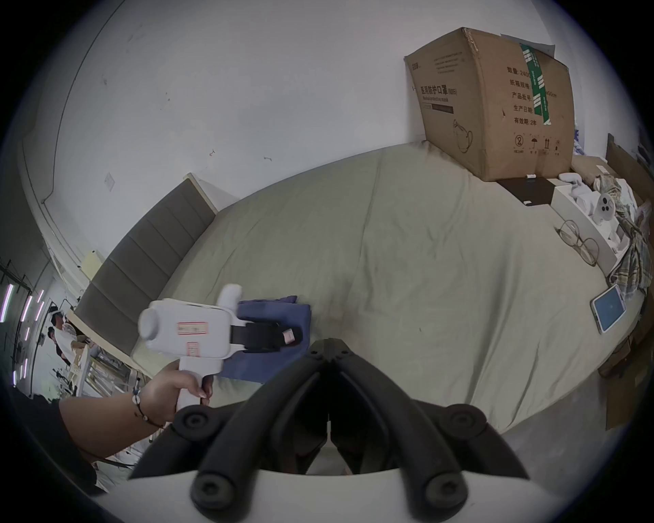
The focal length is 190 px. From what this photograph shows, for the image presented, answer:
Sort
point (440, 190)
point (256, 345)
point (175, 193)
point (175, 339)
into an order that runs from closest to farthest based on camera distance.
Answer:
point (175, 339), point (256, 345), point (440, 190), point (175, 193)

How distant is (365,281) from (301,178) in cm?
82.4

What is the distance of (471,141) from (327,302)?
0.683 metres

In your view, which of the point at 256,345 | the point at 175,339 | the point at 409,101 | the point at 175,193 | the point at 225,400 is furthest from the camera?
the point at 175,193

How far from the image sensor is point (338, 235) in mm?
507

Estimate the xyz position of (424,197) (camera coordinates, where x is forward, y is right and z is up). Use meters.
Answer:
(0.492, 0.280, 0.186)

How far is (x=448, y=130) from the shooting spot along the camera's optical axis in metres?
0.571

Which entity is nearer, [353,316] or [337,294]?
[353,316]

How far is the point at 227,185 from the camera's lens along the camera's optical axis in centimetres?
117.0

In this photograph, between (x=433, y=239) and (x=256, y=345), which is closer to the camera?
(x=256, y=345)

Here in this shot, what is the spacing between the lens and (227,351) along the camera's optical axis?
20.6 centimetres

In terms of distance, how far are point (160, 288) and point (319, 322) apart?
983 mm

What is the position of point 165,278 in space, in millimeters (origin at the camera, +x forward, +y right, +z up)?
(826, -891, -93)

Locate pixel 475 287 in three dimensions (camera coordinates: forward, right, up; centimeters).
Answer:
(27.2, 25.8, -4.4)

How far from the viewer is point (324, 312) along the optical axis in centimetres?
36.0

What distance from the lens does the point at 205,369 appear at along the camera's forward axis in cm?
19.6

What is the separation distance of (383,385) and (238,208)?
1.234 meters

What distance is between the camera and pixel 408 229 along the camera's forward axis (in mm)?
429

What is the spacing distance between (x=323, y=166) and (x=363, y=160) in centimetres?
24.6

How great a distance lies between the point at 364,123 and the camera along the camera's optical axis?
867 millimetres

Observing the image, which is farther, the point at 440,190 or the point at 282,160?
the point at 282,160

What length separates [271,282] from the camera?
475 mm

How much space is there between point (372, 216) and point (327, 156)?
0.718 meters
